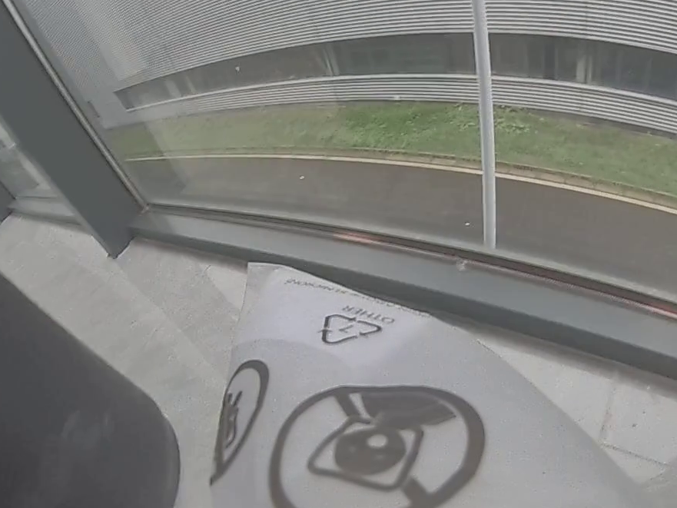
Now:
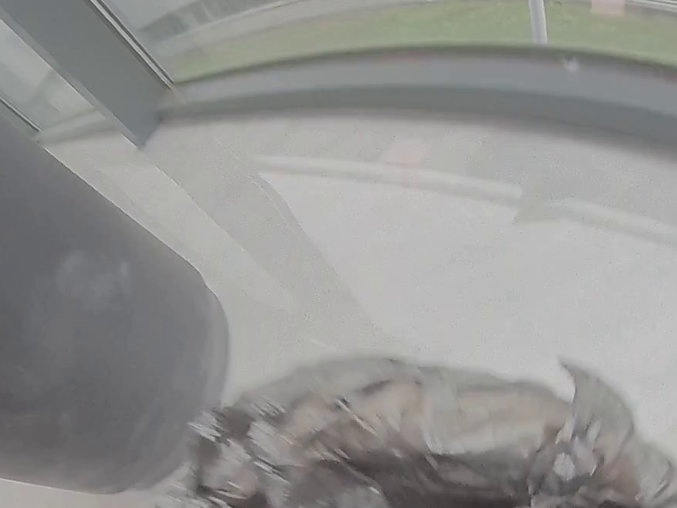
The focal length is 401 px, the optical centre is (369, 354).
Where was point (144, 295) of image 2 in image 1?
[120, 441]
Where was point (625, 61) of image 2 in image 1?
[506, 262]
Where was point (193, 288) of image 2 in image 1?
[154, 428]
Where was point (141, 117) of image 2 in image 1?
[114, 230]
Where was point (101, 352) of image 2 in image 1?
[89, 484]
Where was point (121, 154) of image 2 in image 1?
[95, 258]
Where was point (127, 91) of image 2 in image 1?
[108, 208]
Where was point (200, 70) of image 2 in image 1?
[173, 201]
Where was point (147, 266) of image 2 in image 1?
[123, 418]
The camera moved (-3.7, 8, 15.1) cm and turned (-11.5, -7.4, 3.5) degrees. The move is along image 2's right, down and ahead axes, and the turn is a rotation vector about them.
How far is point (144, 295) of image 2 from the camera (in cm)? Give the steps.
In image 1: (120, 441)
Lens distortion: too large to triangulate
Estimated depth: about 31.9 cm
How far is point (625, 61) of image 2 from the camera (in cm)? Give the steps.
In image 1: (506, 262)
Lens distortion: too large to triangulate
Estimated depth: about 34.9 cm
